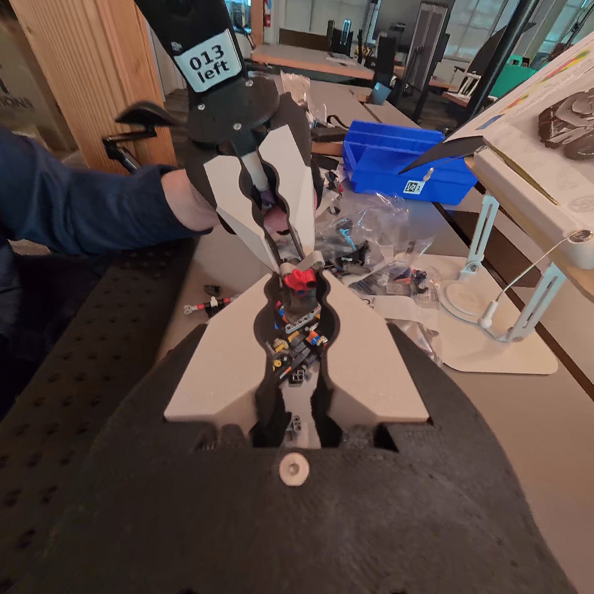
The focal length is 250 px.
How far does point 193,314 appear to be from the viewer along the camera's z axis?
313 millimetres

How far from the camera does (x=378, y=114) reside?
3.531ft

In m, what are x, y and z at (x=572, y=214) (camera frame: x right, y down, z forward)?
(0.224, -0.067, 0.203)

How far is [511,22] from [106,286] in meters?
1.265

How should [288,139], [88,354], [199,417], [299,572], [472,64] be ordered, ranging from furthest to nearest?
[472,64], [88,354], [288,139], [199,417], [299,572]

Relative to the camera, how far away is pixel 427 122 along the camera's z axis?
133.49 inches

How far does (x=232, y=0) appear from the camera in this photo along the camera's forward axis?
13.304ft

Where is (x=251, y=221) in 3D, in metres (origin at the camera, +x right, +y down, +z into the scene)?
(-0.028, -0.045, 0.150)

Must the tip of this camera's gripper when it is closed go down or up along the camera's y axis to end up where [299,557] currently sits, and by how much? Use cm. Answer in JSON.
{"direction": "down", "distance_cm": 5.6}

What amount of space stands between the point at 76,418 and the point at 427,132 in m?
0.887

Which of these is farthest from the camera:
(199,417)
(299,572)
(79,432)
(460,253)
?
(460,253)

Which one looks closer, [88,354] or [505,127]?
[88,354]

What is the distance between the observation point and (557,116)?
25.9 cm

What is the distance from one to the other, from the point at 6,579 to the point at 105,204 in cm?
33.6

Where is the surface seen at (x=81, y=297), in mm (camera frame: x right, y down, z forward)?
(-326, 1, 376)

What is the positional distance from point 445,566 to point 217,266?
37.5cm

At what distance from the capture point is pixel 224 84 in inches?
7.40

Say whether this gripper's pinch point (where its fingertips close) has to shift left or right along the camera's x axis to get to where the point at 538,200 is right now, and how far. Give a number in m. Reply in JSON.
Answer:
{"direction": "right", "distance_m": 0.215}

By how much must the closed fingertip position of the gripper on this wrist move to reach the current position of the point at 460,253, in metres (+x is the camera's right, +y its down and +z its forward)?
(0.312, -0.069, 0.324)

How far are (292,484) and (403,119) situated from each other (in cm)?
139.0

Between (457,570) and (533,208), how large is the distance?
11.42 inches

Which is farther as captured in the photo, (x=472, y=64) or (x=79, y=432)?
(x=472, y=64)

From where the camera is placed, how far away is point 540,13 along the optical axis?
4.220 metres

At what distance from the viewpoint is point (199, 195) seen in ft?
0.919

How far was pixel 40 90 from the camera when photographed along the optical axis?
1859mm

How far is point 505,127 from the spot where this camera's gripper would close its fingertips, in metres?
0.349

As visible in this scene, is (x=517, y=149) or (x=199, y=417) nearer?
(x=199, y=417)
